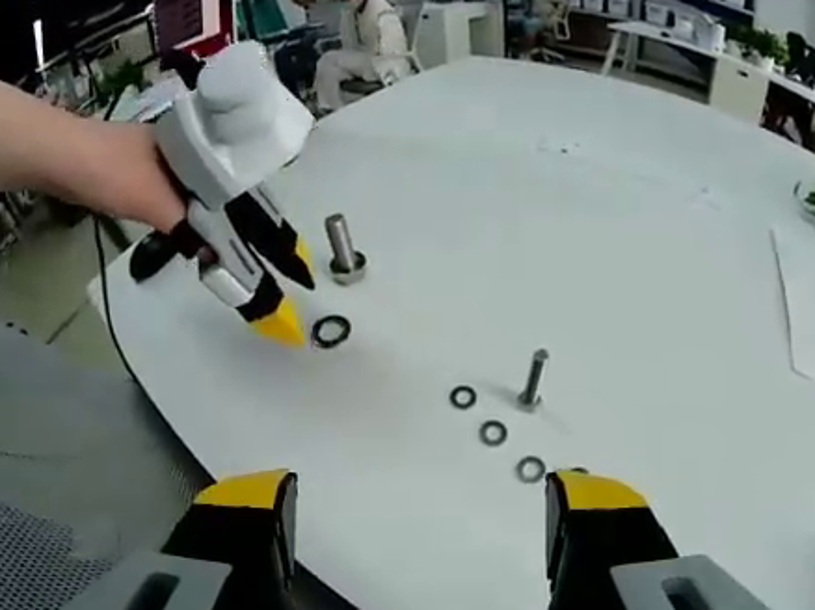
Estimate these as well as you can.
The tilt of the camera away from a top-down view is 44 deg.
